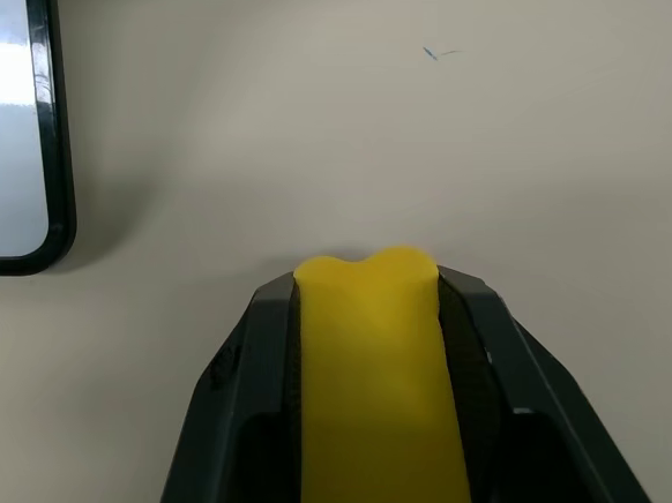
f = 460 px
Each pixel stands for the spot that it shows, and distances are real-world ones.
A straight line from the spot at pixel <355, 433> to the spot at pixel <57, 64> would be 91 mm long.
In this image, the depth of the spot at pixel <28, 87> is roughly 86 mm.
The vector from the spot at pixel <31, 7> to the spot at pixel <28, 87> has a length of 15 mm.
The range from the camera to the spot at pixel <355, 433> is 76 mm.
The estimated depth of the spot at pixel <57, 64> from the camera is 88 mm.
From the spot at pixel <446, 286> to the spot at pixel <79, 278> it is 77 mm.
The scene depth at the spot at pixel <31, 7> is 85 mm.
